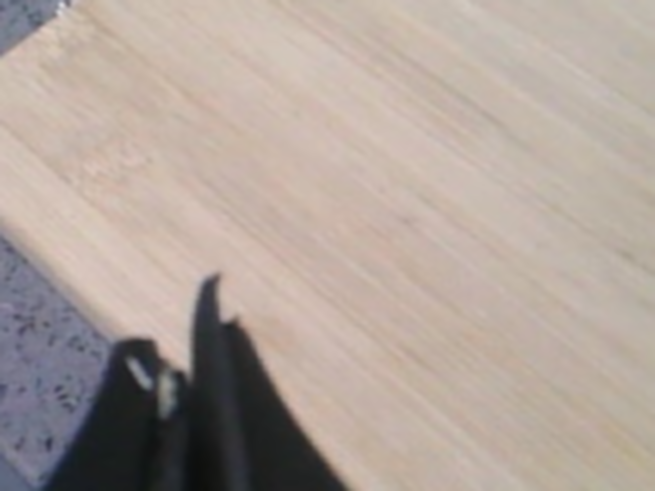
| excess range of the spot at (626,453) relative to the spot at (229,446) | 199 millimeters. |
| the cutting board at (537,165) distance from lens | 328 millimeters. |
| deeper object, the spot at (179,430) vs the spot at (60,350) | The spot at (60,350). |
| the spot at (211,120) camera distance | 325 millimeters. |
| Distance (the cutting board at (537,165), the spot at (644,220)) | 31 millimeters. |
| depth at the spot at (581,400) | 296 millimeters. |
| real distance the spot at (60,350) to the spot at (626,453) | 144 millimeters. |
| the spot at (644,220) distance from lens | 322 millimeters. |
